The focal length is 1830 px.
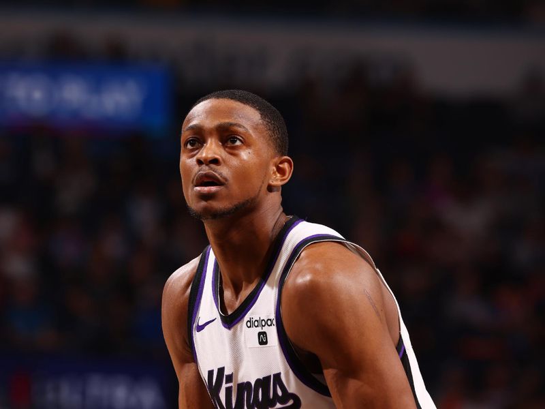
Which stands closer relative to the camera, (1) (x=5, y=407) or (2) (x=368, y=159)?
(1) (x=5, y=407)

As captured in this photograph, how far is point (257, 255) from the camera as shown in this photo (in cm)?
640

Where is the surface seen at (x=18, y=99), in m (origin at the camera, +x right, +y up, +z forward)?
(-2.57, 1.06, 18.55)

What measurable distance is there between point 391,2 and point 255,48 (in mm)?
1963

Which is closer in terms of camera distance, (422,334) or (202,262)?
(202,262)

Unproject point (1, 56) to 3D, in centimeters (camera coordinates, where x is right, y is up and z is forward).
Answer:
(-293, 160, 1986)

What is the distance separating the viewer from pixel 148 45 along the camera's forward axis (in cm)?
2211

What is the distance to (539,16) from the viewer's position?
23.1 meters

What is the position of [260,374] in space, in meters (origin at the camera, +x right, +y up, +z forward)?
(-0.04, -0.56, 6.00)

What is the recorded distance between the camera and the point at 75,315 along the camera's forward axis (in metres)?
17.0

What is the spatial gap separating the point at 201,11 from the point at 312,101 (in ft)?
6.25

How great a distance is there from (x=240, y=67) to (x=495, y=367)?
7.17m

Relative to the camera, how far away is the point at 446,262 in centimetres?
1850

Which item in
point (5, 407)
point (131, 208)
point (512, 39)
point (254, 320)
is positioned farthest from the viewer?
point (512, 39)

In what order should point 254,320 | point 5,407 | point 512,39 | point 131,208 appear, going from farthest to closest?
1. point 512,39
2. point 131,208
3. point 5,407
4. point 254,320

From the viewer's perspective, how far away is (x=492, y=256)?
1873 centimetres

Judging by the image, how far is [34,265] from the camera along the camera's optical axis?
17859 millimetres

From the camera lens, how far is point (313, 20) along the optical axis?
74.6ft

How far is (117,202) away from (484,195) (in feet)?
13.2

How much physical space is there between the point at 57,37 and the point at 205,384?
1386cm

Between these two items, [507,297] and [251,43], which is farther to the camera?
[251,43]

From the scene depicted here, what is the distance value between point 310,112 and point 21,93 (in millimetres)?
4238

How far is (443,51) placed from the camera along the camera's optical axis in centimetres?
2309
